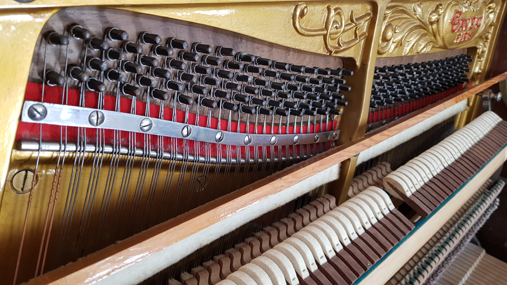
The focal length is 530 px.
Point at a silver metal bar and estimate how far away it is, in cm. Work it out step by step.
Location: (158, 126)
Edge pixels: (21, 113), (335, 139)
Apparent span = √((335 - 21)² + (139 - 113)²) = 315 px
Physical span ≈ 33.0 cm
Distance from the camera = focal length · physical span / apparent span = 530 · 33.0 / 315 = 55.5 cm
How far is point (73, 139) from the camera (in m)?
0.532
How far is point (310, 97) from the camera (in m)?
0.766
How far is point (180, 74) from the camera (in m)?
0.596
